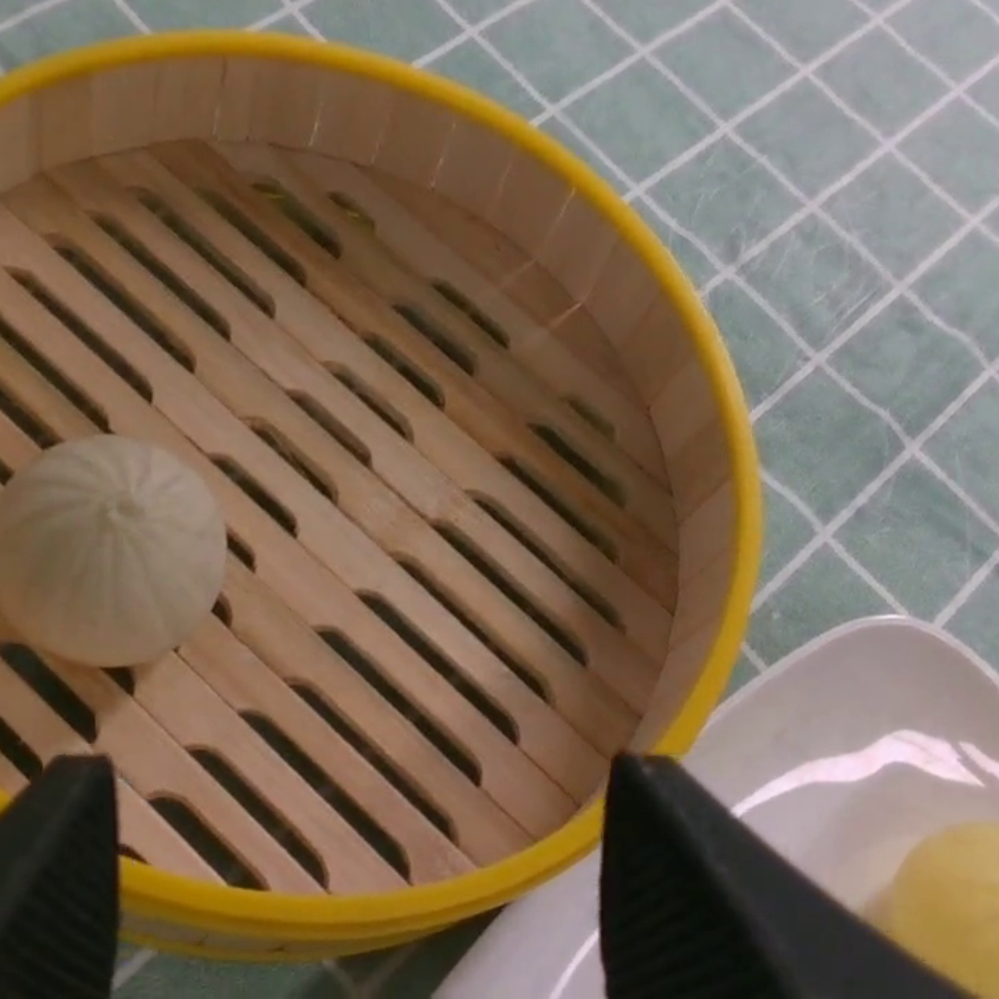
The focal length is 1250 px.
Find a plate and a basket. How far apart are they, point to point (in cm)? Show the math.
Plate: pixel (880, 744), depth ~ 32.5 cm
Basket: pixel (226, 247), depth ~ 33.5 cm
Offset across the image ~ 21.4 cm
Depth offset = 33.5 - 32.5 = 1.0 cm
Distance = sqrt(offset across the image**2 + depth offset**2) = sqrt(21.4**2 + 1.0**2) = 21.4 cm
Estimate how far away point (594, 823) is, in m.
0.249
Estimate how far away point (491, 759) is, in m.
0.282
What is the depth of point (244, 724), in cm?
27.6
